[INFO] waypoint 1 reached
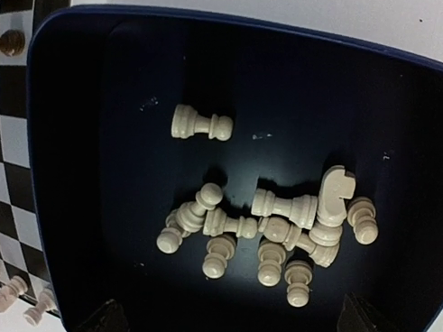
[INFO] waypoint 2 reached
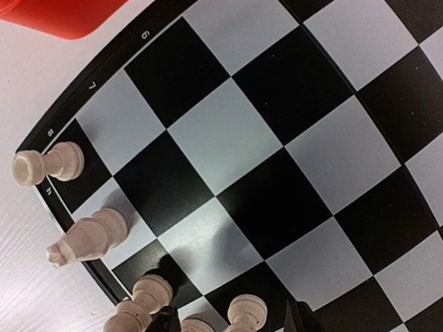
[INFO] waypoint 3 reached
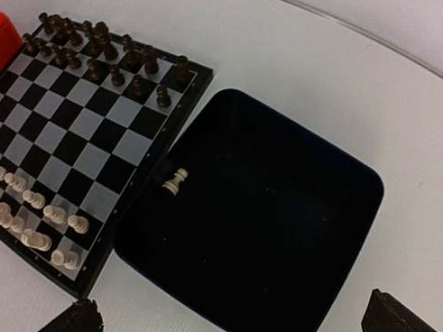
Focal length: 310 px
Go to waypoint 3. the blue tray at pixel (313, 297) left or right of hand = right
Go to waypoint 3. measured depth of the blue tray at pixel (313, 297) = 0.263 meters
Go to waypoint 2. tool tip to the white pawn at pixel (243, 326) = 0.015 meters
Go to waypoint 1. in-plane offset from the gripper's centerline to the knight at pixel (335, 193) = 0.049 meters to the right, 0.013 meters up
